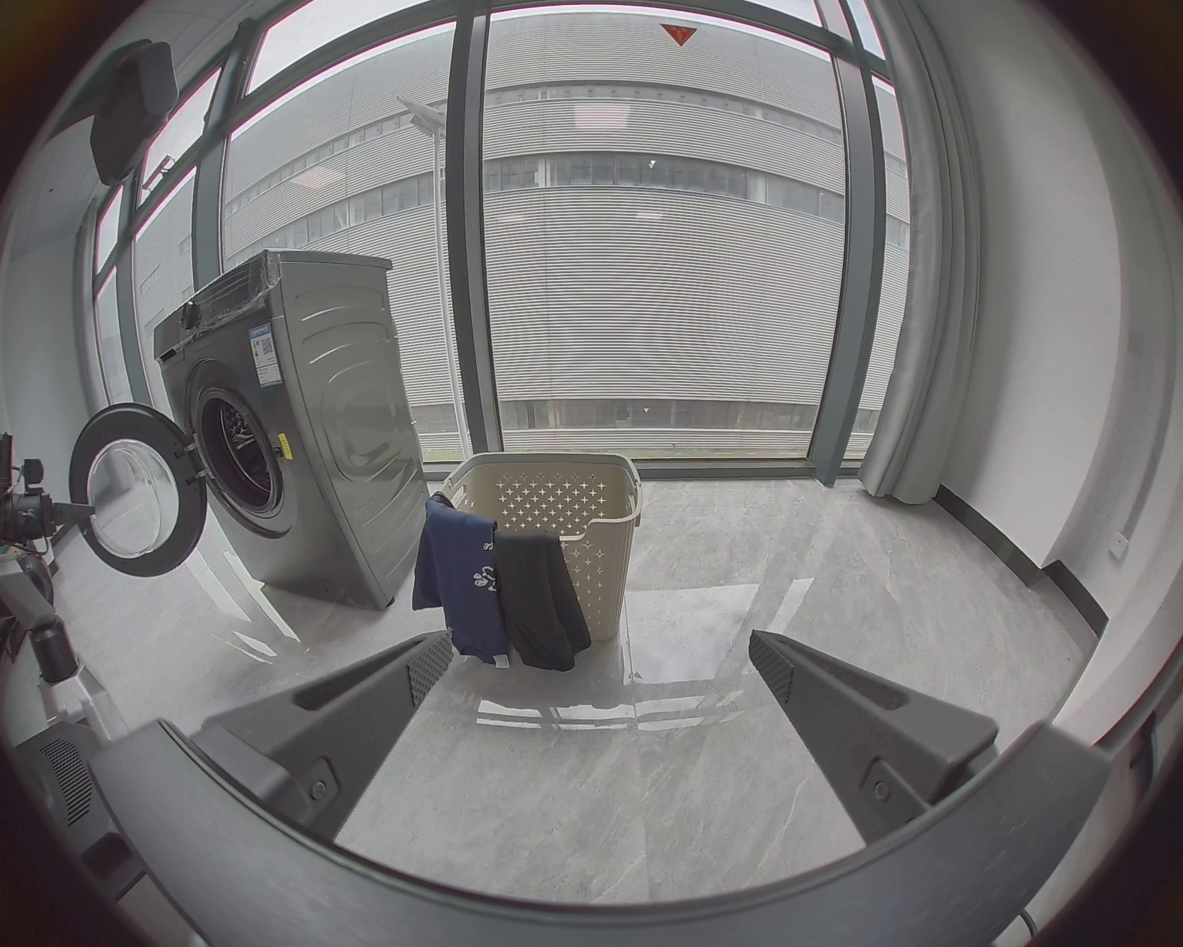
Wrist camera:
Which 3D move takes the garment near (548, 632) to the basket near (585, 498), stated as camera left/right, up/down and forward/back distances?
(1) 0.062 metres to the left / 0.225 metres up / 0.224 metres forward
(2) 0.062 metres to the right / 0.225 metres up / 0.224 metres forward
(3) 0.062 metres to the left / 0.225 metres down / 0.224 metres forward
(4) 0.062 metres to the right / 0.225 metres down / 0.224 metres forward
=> (2)
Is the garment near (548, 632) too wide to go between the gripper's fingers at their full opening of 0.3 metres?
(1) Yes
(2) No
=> (2)
